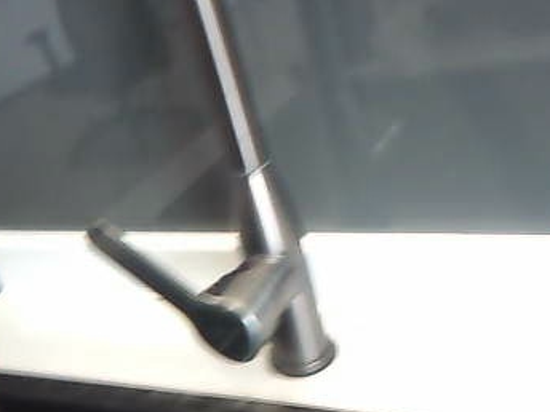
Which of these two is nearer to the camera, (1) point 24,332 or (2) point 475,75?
(2) point 475,75

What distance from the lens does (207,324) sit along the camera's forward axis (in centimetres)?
39.5

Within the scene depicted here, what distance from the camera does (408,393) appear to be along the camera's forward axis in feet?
1.390

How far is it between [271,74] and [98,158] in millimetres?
171

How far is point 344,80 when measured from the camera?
1.493 ft

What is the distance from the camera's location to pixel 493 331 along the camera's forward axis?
45.7 cm

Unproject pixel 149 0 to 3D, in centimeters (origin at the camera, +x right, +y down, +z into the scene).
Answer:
(-8.1, -13.3, 48.6)

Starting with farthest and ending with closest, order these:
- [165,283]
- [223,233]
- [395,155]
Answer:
1. [223,233]
2. [395,155]
3. [165,283]

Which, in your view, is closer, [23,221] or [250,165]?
[250,165]

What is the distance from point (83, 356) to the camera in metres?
0.550

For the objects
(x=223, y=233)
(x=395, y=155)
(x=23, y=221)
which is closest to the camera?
(x=395, y=155)

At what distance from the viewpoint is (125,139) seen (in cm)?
55.1

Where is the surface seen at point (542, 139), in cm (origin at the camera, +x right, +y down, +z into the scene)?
(15.7, -3.9, 41.9)

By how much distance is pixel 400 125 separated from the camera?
0.453 meters

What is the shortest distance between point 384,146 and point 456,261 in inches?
3.43

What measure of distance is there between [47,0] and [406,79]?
0.255 meters

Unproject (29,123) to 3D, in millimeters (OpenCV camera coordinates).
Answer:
(-188, -63, 580)

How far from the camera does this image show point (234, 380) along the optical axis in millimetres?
479

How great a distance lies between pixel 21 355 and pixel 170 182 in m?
0.179

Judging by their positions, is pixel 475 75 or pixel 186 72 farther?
pixel 186 72

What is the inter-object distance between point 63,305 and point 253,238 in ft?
0.877

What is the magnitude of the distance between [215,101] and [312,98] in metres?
0.084

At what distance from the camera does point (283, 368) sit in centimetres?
46.7
